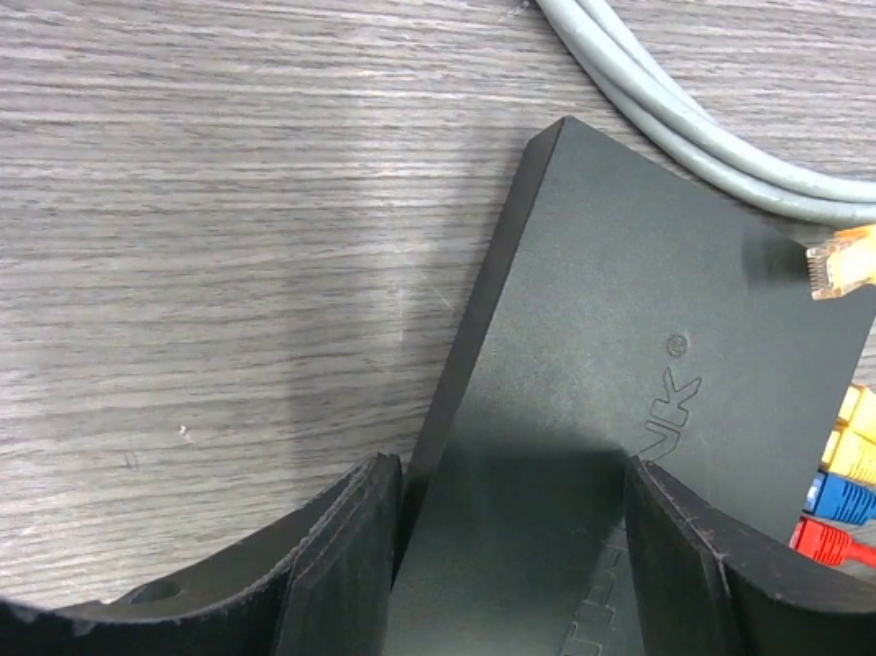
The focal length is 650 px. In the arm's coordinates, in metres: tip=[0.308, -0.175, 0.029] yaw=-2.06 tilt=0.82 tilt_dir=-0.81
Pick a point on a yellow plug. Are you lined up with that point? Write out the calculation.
Yellow plug: pixel (850, 261)
Where the gripper would land if lowered vertically: (512, 476)
Gap right in the picture ≈ 0.075 m
Gap up in the picture ≈ 0.049 m
Picture right, in the arm's axes = (cos(yaw), sin(yaw)) = (cos(-2.06), sin(-2.06)) = (-0.470, -0.883)
Picture up, in the arm's axes = (-sin(yaw), cos(yaw)) = (0.883, -0.470)
Move = gap right × picture right + gap up × picture up = 0.075 × (-0.470, -0.883) + 0.049 × (0.883, -0.470) = (0.008, -0.089) m
Goal = tip + move = (0.308, -0.175) + (0.008, -0.089) = (0.316, -0.264) m
Distance to move = √(0.008² + (-0.089)²) = 0.089 m
Lined up (within 0.02 m)? 0.089 ≥ 0.02, so no
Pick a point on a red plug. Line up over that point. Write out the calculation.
Red plug: pixel (822, 542)
Where the gripper would land if lowered vertically: (512, 476)
Gap right in the picture ≈ 0.095 m
Gap up in the picture ≈ -0.028 m
Picture right, in the arm's axes = (cos(yaw), sin(yaw)) = (cos(-2.06), sin(-2.06)) = (-0.470, -0.883)
Picture up, in the arm's axes = (-sin(yaw), cos(yaw)) = (0.883, -0.470)
Move = gap right × picture right + gap up × picture up = 0.095 × (-0.470, -0.883) + (-0.028) × (0.883, -0.470) = (-0.069, -0.071) m
Goal = tip + move = (0.308, -0.175) + (-0.069, -0.071) = (0.239, -0.246) m
Distance to move = √((-0.069)² + (-0.071)²) = 0.099 m
Already lined up (within 0.02 m)? 0.099 ≥ 0.02, so no
